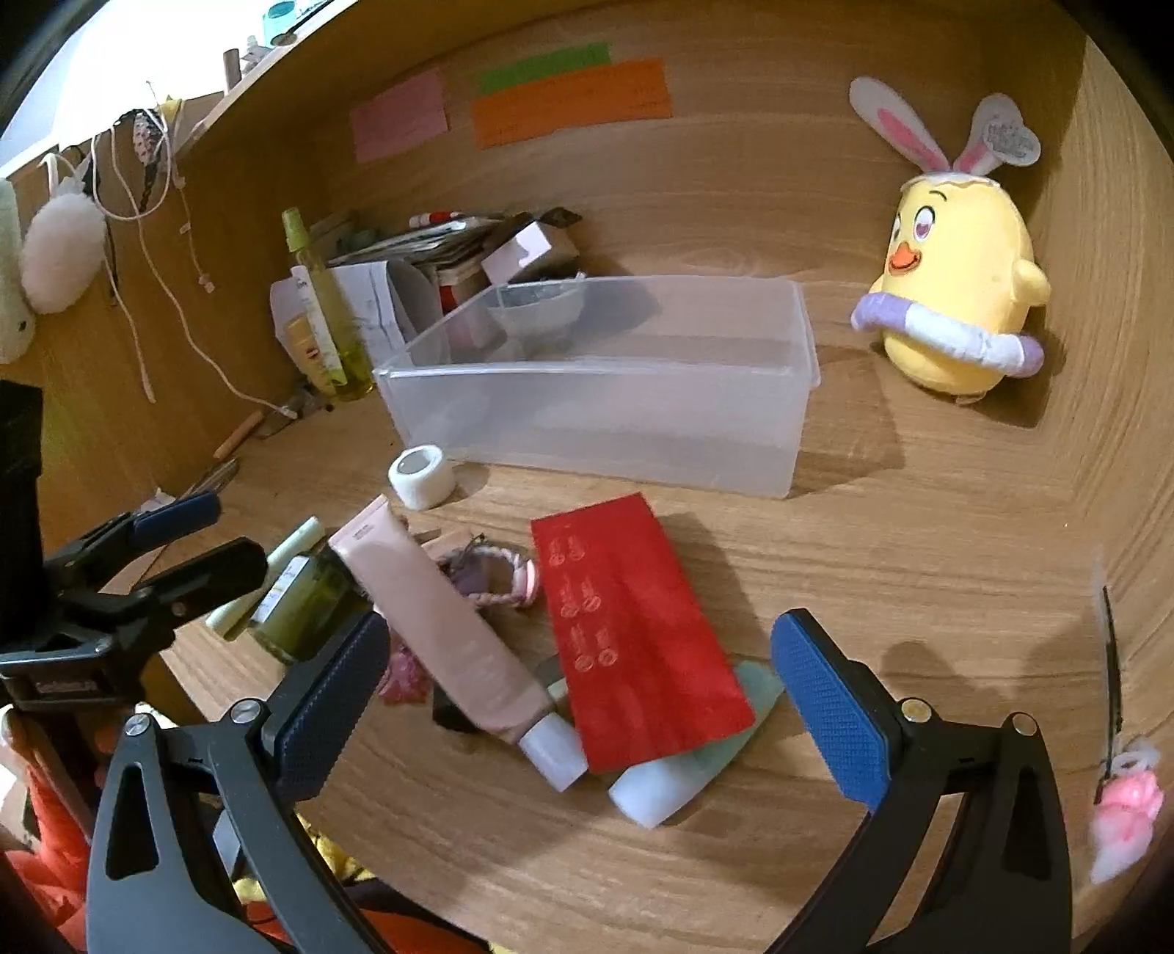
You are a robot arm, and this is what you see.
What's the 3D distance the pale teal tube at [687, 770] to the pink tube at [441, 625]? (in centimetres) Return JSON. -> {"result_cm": 10.3}
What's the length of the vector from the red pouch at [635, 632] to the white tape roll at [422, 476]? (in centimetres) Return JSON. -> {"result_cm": 16.8}
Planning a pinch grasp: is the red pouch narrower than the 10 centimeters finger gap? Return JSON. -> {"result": true}
